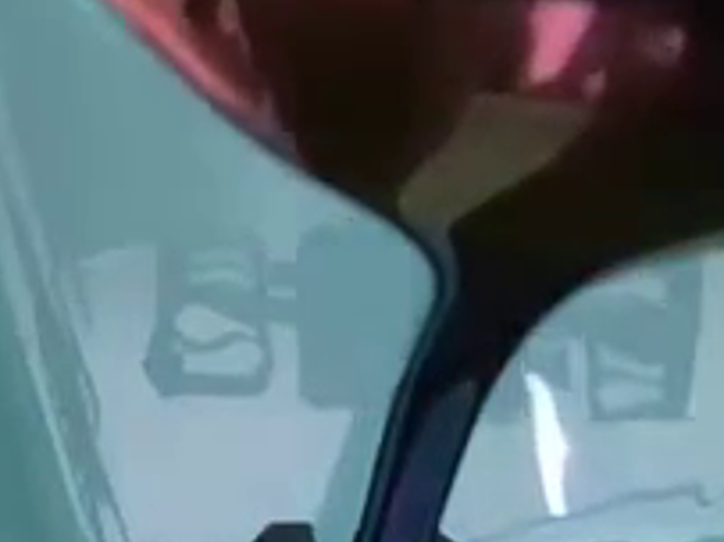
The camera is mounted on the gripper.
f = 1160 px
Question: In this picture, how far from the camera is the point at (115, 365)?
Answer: 19.4 cm

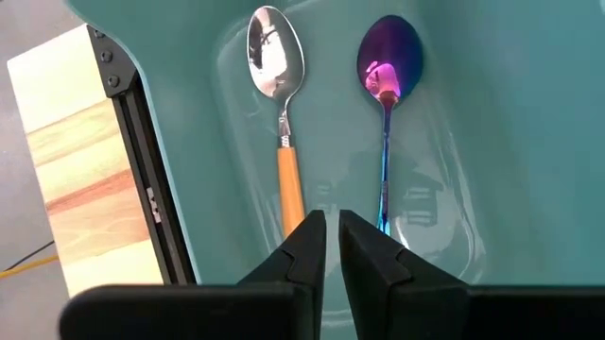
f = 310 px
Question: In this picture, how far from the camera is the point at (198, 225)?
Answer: 17.2 cm

